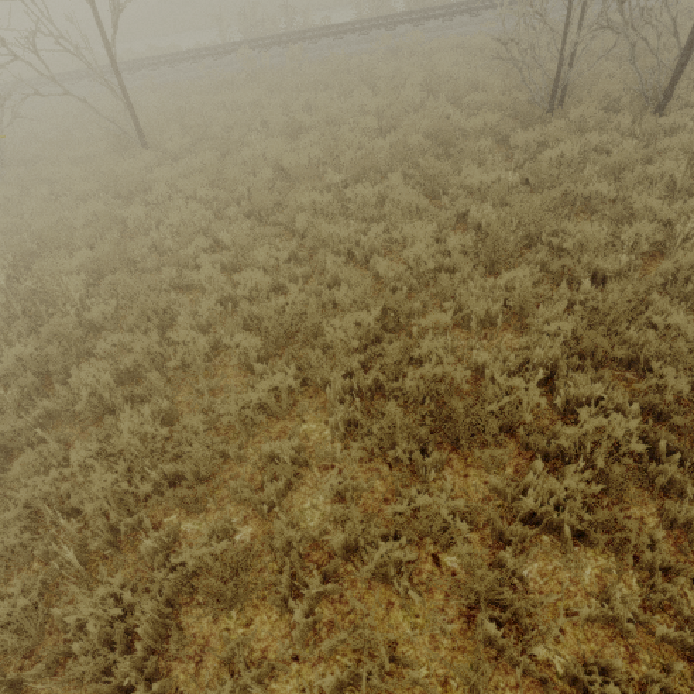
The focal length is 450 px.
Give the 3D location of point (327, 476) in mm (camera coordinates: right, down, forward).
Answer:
(-207, 1320, 4506)

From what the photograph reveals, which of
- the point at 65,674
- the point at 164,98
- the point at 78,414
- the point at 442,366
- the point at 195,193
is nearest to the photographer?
the point at 65,674

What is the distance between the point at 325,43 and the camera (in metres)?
17.8

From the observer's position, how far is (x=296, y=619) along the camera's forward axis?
3309mm

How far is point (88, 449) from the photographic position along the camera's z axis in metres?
4.54

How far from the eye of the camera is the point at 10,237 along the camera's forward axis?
29.7 feet

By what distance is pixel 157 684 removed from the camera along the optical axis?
3.02 metres

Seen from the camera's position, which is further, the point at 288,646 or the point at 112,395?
the point at 112,395

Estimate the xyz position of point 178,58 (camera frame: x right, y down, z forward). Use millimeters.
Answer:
(-7109, -11973, 19201)

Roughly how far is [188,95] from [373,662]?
58.5 feet

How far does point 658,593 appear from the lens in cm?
321

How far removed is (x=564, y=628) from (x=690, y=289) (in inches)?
165

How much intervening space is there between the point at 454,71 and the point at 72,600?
48.3ft

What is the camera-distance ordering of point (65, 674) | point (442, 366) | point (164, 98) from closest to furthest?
point (65, 674), point (442, 366), point (164, 98)

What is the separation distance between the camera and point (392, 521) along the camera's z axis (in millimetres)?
4083

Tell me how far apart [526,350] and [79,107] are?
20.0 metres

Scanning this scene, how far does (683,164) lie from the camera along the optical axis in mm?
6896

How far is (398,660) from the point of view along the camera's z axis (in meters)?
3.17

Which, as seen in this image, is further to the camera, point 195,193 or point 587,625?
point 195,193

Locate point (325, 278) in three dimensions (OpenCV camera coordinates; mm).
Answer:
(-360, -1025, 6964)

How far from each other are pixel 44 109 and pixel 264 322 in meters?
18.7

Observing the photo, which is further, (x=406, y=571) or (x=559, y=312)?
(x=559, y=312)

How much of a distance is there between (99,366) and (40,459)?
139 centimetres
